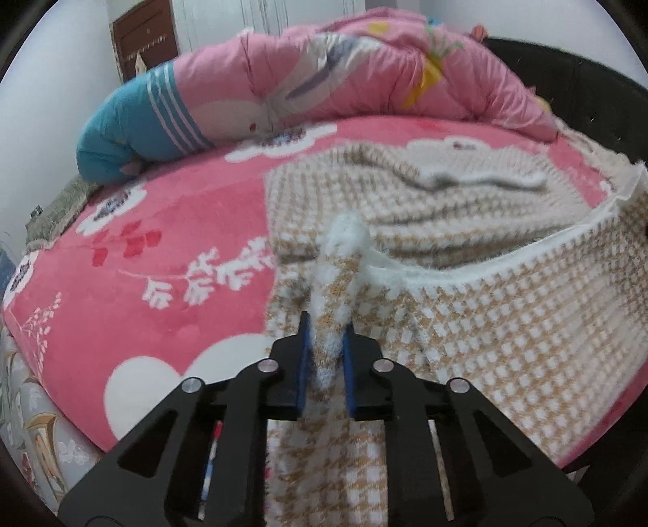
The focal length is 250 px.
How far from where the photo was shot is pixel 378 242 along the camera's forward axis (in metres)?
0.19

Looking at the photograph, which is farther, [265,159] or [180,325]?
[265,159]

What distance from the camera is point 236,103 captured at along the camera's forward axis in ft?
1.55

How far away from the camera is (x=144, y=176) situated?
20.55 inches

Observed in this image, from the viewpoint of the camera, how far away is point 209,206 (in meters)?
0.32

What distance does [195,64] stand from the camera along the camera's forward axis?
14.63 inches

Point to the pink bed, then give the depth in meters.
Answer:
(161, 283), 0.224 meters

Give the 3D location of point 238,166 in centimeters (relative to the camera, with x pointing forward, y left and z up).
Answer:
(42.6, 16.4, 17.4)

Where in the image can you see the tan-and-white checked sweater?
(506,324)

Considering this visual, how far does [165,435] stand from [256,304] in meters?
0.15

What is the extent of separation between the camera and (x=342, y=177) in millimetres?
253

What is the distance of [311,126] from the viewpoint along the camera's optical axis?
21.68 inches

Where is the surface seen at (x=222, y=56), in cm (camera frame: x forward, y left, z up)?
(38.7, 23.3, 45.6)

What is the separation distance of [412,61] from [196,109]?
1.736 feet

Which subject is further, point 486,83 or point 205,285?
point 486,83

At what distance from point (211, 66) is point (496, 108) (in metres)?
0.76

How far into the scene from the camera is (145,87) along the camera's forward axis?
1.169ft
